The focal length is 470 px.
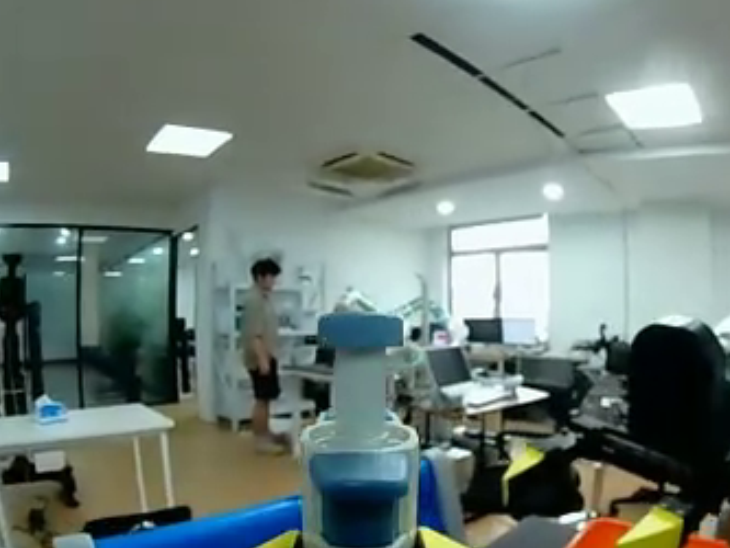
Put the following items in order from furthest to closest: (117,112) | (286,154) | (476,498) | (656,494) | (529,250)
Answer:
(529,250)
(286,154)
(117,112)
(656,494)
(476,498)

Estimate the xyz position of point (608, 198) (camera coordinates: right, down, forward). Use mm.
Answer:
(2672, -938, 4644)

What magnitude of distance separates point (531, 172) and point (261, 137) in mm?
2415

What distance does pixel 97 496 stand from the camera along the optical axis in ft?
7.80

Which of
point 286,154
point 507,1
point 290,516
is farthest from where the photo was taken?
point 286,154

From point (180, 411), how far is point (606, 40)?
5430mm

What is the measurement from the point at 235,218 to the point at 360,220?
1697mm

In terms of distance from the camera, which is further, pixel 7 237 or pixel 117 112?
pixel 7 237

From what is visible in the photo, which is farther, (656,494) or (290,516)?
(656,494)

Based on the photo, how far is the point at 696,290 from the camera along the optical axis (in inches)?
162.53

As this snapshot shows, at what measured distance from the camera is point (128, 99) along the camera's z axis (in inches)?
106.48

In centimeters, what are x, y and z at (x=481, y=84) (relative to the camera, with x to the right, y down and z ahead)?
(73.4, -124.3, 276.5)

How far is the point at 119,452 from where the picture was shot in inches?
130.45

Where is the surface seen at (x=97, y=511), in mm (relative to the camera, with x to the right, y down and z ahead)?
(-1600, 1337, 2154)

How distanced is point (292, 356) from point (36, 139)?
135.39 inches

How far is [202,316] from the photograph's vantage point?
477.3cm

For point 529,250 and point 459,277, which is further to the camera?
point 459,277

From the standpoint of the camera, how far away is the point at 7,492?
2169 millimetres

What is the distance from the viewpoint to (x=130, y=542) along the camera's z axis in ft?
0.62

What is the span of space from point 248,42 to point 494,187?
10.212 ft

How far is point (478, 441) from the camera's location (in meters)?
2.69

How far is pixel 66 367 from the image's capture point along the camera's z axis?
4.66 meters

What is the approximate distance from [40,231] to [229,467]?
3846 mm
